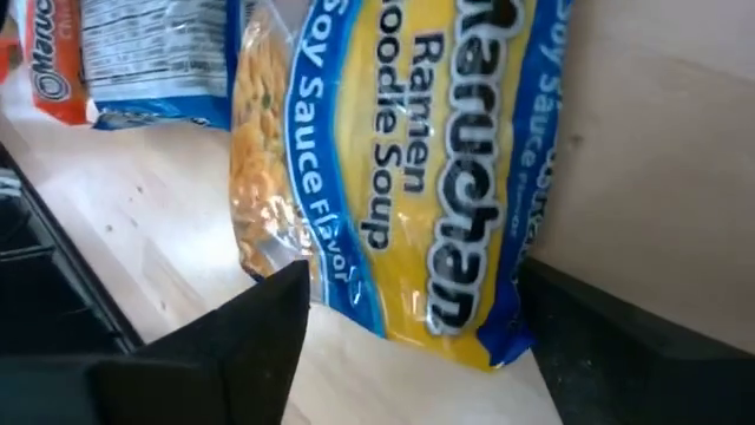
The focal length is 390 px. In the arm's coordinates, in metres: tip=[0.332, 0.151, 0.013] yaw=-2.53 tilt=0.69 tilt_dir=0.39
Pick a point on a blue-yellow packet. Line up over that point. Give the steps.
Blue-yellow packet: at (396, 102)
Where the gripper would land: (416, 278)
Gap right in the picture ≈ 0.001 m
Gap up in the picture ≈ 0.047 m
Picture right, in the arm's axes = (cos(yaw), sin(yaw)) = (cos(-2.53), sin(-2.53)) = (-0.819, -0.574)
Picture up, in the arm's axes = (-sin(yaw), cos(yaw)) = (0.574, -0.819)
Move = gap right × picture right + gap up × picture up = 0.001 × (-0.819, -0.574) + 0.047 × (0.574, -0.819) = (0.026, -0.039) m
Target = tip + move = (0.332, 0.151) + (0.026, -0.039) = (0.358, 0.112) m
Distance to move = √(0.026² + (-0.039)²) = 0.047 m
Lined up to begin with (within 0.02 m)? 0.047 ≥ 0.02, so no
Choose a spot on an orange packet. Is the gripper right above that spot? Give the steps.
Orange packet: at (51, 17)
Where the gripper would land: (416, 278)
Gap right in the picture ≈ -0.183 m
Gap up in the picture ≈ 0.091 m
Picture right, in the arm's axes = (cos(yaw), sin(yaw)) = (cos(-2.53), sin(-2.53)) = (-0.819, -0.574)
Picture up, in the arm's axes = (-sin(yaw), cos(yaw)) = (0.574, -0.819)
Move = gap right × picture right + gap up × picture up = -0.183 × (-0.819, -0.574) + 0.091 × (0.574, -0.819) = (0.202, 0.031) m
Target = tip + move = (0.332, 0.151) + (0.202, 0.031) = (0.534, 0.182) m
Distance to move = √(0.202² + 0.031²) = 0.204 m
Lined up (within 0.02 m)? 0.204 ≥ 0.02, so no
